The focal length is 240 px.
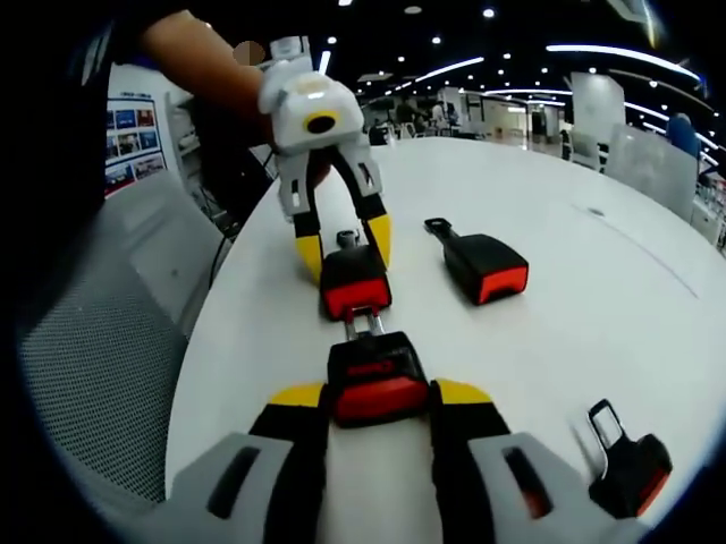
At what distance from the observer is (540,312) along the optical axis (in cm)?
14.9

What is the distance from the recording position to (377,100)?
16.082 ft

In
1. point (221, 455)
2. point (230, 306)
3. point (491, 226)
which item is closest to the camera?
point (221, 455)

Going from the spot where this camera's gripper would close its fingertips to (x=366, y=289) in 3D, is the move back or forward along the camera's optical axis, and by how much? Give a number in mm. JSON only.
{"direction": "forward", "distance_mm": 42}

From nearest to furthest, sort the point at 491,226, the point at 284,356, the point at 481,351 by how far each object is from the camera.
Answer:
the point at 481,351 < the point at 284,356 < the point at 491,226

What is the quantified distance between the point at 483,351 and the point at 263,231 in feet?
1.194

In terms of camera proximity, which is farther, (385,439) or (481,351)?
(481,351)

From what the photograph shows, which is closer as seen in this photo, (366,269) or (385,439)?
(385,439)

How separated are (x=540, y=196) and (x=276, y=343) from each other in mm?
466

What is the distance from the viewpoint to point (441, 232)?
0.253 meters

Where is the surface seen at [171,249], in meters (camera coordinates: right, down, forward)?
(-0.262, -0.037, 0.233)

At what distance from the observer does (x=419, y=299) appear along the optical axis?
0.185 m

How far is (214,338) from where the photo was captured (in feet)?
0.582

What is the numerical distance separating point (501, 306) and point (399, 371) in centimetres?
10.3

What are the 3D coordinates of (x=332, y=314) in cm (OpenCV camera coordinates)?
(-2.8, 2.7, 17.3)

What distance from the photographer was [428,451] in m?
0.093

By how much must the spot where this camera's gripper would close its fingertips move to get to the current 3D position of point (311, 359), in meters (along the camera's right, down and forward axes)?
(-0.045, -0.006, 0.027)

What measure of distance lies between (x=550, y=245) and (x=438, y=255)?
0.140 m

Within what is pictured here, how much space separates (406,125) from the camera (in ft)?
15.810

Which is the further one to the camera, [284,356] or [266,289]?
[266,289]

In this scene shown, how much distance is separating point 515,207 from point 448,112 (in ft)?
19.081

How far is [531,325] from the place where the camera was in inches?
5.58

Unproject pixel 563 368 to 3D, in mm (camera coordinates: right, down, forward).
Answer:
(122, 58, 108)

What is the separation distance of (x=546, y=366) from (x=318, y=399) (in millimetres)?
135

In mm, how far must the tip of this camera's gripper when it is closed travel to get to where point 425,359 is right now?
35

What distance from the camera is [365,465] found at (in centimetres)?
9.2

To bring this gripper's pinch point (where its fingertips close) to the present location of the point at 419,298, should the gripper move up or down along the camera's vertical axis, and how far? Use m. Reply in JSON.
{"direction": "up", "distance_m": 0.045}
